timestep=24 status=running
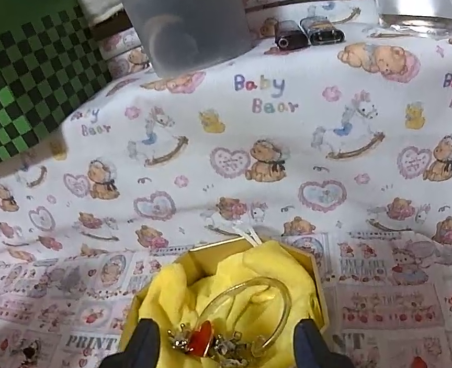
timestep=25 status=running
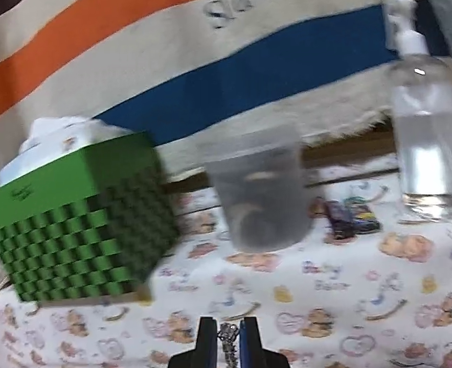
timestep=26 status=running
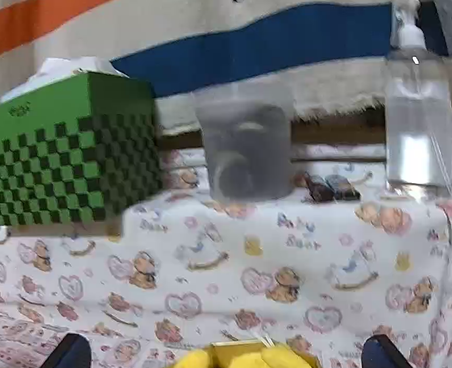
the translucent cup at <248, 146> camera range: 27.7 centimeters.
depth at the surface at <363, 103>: 30.2 centimeters.
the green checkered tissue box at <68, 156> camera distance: 26.1 centimeters.
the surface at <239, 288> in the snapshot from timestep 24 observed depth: 20.5 centimeters.
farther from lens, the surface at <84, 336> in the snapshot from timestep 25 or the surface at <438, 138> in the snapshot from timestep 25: The surface at <84, 336> in the snapshot from timestep 25.
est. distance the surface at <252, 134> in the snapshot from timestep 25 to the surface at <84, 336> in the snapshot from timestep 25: 28.8 centimeters.
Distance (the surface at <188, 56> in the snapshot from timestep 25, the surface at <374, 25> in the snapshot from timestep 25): 19.6 centimeters.
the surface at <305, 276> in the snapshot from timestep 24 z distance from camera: 16.5 centimeters.
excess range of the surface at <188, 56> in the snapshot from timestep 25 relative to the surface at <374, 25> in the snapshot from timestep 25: 5.4 centimeters.
